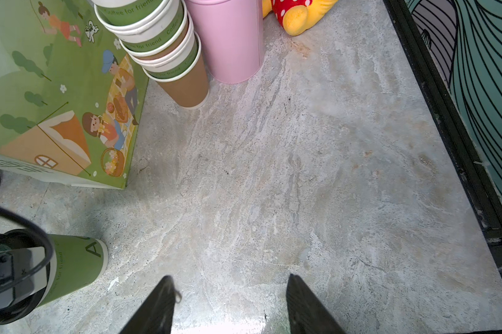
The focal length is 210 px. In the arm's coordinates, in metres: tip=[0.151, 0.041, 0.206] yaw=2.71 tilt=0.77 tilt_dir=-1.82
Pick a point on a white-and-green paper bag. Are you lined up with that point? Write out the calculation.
White-and-green paper bag: pixel (38, 83)
Where the gripper would land if it went straight down: (253, 251)
Offset right in the image ≈ -0.206 m
Offset up in the image ≈ 0.163 m
Image right, in the arm's axes = (cos(yaw), sin(yaw)) = (cos(2.71), sin(2.71)) = (-0.908, 0.418)
Image up, in the arm's axes = (-sin(yaw), cos(yaw)) = (-0.418, -0.908)
Move = offset right × image right + offset up × image up = -0.206 × (-0.908, 0.418) + 0.163 × (-0.418, -0.908) = (0.119, -0.234) m
New position = tip + move = (0.151, 0.041) + (0.119, -0.234) = (0.270, -0.193) m
Distance to move = √(0.119² + (-0.234)²) = 0.263 m
Lined up (within 0.02 m)? 0.263 ≥ 0.02, so no
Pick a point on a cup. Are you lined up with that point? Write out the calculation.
Cup: pixel (76, 267)
Where the gripper would land if it went straight down: (253, 251)
Offset right in the image ≈ -0.217 m
Offset up in the image ≈ -0.015 m
Image right, in the arm's axes = (cos(yaw), sin(yaw)) = (cos(2.71), sin(2.71)) = (-0.908, 0.418)
Image up, in the arm's axes = (-sin(yaw), cos(yaw)) = (-0.418, -0.908)
Move = offset right × image right + offset up × image up = -0.217 × (-0.908, 0.418) + (-0.015) × (-0.418, -0.908) = (0.203, -0.077) m
New position = tip + move = (0.151, 0.041) + (0.203, -0.077) = (0.354, -0.036) m
Distance to move = √(0.203² + (-0.077)²) = 0.217 m
Lined up (within 0.02 m)? 0.217 ≥ 0.02, so no
